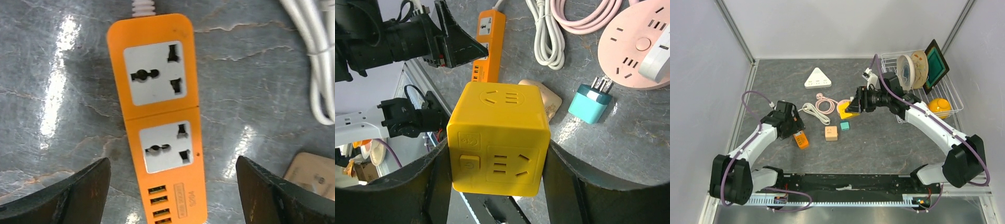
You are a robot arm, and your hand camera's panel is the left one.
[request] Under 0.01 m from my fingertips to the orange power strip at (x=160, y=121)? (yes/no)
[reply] no
